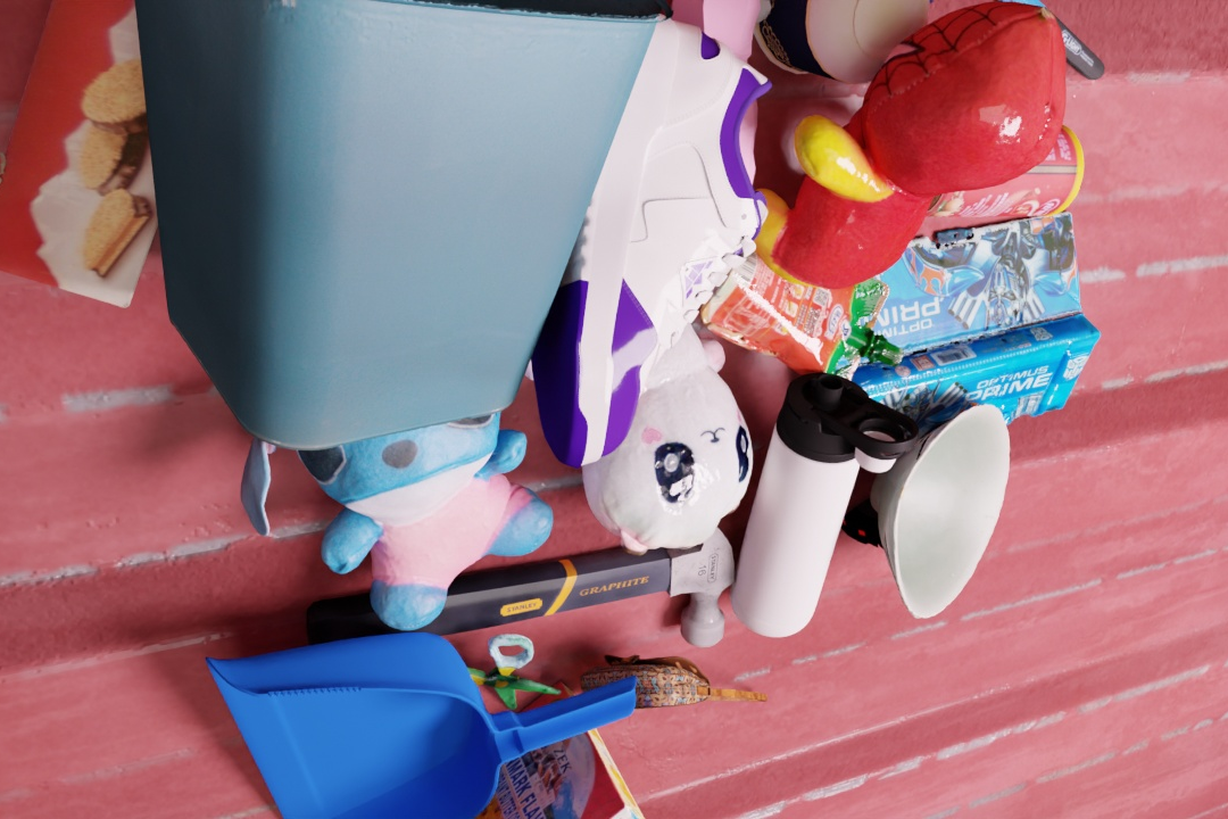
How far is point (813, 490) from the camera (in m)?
0.722
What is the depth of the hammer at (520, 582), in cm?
75.7
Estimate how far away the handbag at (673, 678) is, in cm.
83.7
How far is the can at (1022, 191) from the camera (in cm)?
73.8
